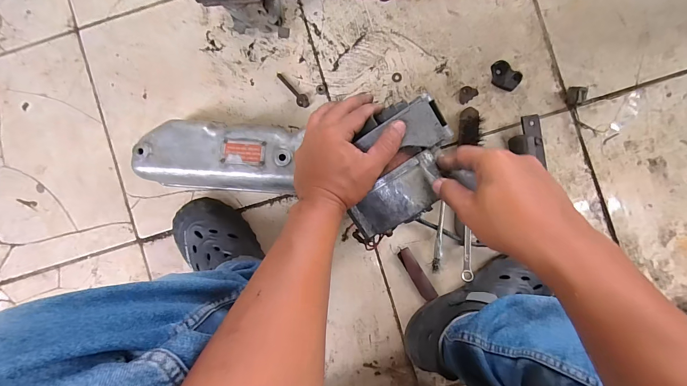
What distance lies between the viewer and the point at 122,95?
559mm

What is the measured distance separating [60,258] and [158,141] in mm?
325

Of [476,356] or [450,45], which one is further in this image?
[450,45]

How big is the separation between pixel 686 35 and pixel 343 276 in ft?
2.40

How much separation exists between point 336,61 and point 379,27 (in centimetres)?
9.7

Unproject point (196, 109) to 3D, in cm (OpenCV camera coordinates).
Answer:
(-26.6, -15.2, 56.5)

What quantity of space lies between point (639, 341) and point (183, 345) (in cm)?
26.4

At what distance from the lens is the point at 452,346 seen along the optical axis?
1.371 ft

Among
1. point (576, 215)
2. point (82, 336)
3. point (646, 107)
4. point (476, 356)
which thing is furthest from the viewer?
point (646, 107)

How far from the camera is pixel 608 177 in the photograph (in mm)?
552

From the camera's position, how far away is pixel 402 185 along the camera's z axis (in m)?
0.34

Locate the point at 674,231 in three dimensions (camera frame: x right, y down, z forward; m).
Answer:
(0.580, 0.067, 0.547)

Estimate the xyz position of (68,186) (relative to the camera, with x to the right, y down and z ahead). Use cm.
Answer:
(-50.5, -1.2, 57.3)

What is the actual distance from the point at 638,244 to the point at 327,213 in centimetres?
59.2

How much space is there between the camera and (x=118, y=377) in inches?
6.46

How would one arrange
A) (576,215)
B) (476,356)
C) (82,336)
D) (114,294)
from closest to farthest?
(82,336) → (576,215) → (114,294) → (476,356)

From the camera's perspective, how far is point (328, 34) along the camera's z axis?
1.831 feet

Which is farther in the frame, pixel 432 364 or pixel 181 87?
pixel 181 87

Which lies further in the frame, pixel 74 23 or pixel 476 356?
pixel 74 23

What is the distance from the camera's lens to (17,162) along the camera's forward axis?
22.64 inches

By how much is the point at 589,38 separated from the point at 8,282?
3.748 feet

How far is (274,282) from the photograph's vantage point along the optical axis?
234mm

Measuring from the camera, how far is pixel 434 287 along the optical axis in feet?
1.81
